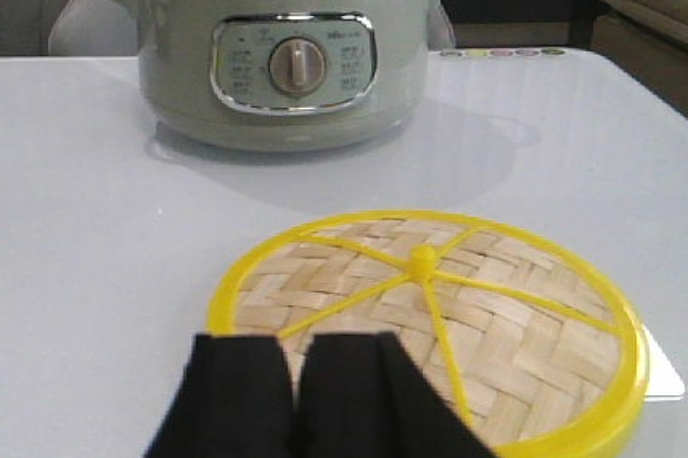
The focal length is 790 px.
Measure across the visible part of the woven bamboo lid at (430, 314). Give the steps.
Actual span ≈ 21.5 cm
Edges: (264, 242), (640, 406)
Apparent span = sqrt((640 - 264)^2 + (406 - 242)^2) = 410 px
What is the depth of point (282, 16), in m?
0.55
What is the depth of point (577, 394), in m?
0.35
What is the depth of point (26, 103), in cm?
74.3
